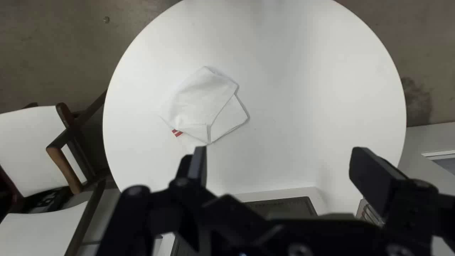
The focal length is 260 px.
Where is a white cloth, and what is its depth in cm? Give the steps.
Position in the image: (202, 102)
Edge pixels: (173, 132), (237, 84)
Span in pixels = √((237 − 173)² + (132 − 84)²) = 80 px
Physical span ≈ 22.5 cm
Distance from the camera = focal length × physical span / span in pixels = 260 × 22.5 / 80 = 73.1 cm
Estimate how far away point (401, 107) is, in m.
0.688
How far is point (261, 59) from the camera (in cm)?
65.2
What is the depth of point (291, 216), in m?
0.709
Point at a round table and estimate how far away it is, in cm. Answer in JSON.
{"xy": [320, 89], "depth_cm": 67.8}
